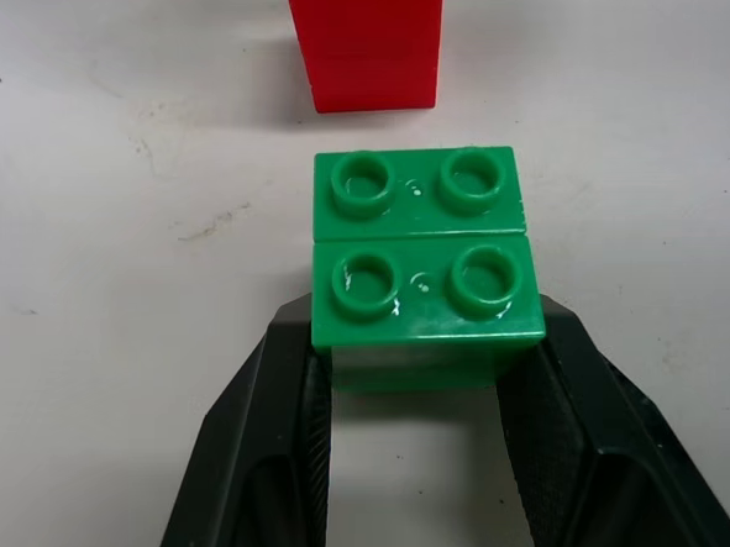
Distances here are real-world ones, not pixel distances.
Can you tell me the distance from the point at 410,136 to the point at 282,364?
82 mm

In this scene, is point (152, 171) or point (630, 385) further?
point (152, 171)

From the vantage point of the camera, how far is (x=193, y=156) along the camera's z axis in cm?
13.4

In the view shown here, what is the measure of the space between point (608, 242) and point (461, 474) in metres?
0.066

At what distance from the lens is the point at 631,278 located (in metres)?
0.112

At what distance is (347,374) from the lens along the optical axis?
0.086 meters

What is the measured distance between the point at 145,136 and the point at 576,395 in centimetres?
13.0

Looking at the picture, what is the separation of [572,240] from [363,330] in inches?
2.72

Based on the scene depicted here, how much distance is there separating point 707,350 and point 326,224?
0.287ft

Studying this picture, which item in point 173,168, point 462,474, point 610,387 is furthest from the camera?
point 173,168

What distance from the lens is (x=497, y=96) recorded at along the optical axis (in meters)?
0.134

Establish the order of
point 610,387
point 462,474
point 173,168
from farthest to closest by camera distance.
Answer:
point 173,168 → point 462,474 → point 610,387

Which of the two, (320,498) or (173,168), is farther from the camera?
(173,168)

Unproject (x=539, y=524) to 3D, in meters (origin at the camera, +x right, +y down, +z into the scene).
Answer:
(0.026, 0.038, 0.072)

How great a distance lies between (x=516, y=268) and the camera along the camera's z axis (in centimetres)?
7.3

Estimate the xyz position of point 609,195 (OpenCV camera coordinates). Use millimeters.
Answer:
(61, -20, 122)

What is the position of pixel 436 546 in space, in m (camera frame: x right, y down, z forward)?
(0.013, 0.050, 0.088)

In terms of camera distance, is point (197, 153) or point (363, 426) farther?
point (197, 153)

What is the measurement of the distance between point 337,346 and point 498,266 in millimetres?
27

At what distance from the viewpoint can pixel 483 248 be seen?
74 mm

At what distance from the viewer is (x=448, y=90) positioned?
0.445 ft

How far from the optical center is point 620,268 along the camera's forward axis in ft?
0.372

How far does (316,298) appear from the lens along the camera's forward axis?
0.075m
